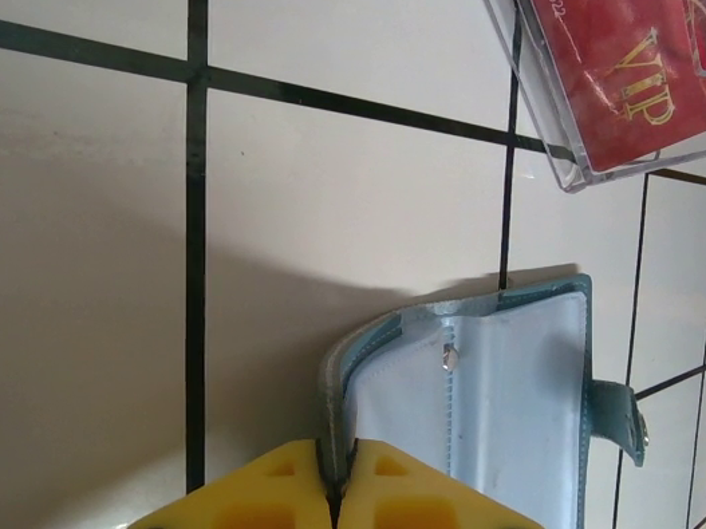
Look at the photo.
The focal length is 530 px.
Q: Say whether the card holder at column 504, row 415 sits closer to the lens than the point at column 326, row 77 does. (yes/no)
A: no
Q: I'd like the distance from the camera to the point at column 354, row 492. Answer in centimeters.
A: Depth: 7.2 cm.
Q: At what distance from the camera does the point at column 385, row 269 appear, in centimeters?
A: The point at column 385, row 269 sits about 13.2 cm away.
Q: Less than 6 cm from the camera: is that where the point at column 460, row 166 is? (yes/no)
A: no
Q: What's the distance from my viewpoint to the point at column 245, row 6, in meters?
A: Estimated at 0.101 m.
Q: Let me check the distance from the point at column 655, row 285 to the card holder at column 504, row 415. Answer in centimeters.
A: approx 13.6 cm
